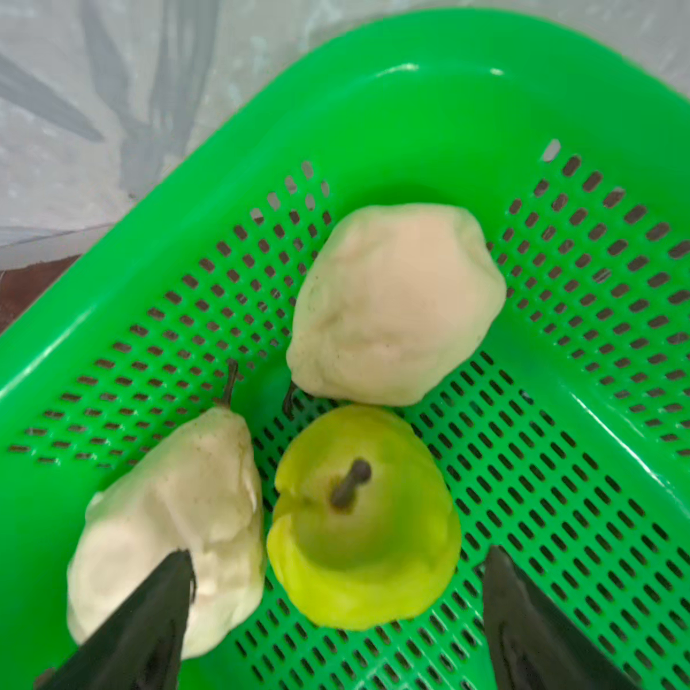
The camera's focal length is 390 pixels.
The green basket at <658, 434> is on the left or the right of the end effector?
right
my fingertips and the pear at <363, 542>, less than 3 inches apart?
Yep.
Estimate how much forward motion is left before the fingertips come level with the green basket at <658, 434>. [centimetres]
6.1
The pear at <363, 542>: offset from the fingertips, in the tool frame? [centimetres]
0.9 to the right; 2.1 down; 2.4 forward
